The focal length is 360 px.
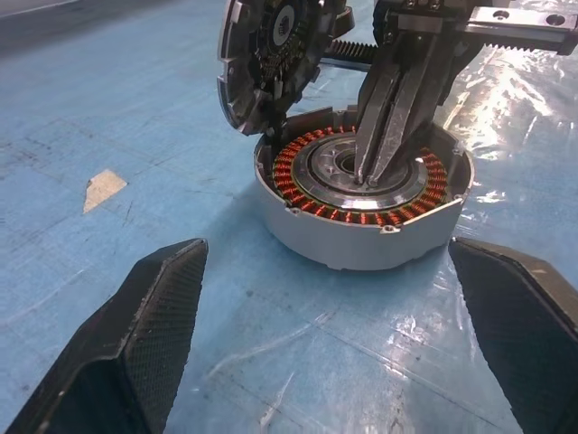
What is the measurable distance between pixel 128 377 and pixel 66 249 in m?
0.14

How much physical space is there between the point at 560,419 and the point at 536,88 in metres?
0.29

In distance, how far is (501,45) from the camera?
0.480ft

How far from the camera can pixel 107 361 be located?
57mm

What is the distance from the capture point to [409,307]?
0.466ft

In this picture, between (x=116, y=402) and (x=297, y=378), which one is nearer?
(x=116, y=402)

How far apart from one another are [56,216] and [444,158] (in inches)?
7.83

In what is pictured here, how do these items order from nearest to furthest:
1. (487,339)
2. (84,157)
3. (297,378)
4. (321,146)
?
(487,339) → (297,378) → (321,146) → (84,157)

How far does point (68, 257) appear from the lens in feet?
0.55

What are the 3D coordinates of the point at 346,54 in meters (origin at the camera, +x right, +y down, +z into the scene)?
(0.029, -0.085, 0.185)

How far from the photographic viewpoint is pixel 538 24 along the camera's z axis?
0.443 feet

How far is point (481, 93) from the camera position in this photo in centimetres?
27.0

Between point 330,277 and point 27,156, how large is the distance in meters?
0.22

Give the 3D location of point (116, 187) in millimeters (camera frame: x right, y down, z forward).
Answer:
(-99, -18, 204)

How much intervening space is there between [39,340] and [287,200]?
0.11 metres

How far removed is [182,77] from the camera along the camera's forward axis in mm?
317

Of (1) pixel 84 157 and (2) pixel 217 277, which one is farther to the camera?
(1) pixel 84 157

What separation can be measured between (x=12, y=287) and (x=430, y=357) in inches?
6.95

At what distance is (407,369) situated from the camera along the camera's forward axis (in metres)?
0.12

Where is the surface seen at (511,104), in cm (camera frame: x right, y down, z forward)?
(16.1, -8.3, 25.7)

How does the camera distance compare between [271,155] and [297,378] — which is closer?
[297,378]

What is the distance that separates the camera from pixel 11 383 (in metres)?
0.12

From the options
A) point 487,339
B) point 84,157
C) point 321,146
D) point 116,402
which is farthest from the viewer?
point 84,157
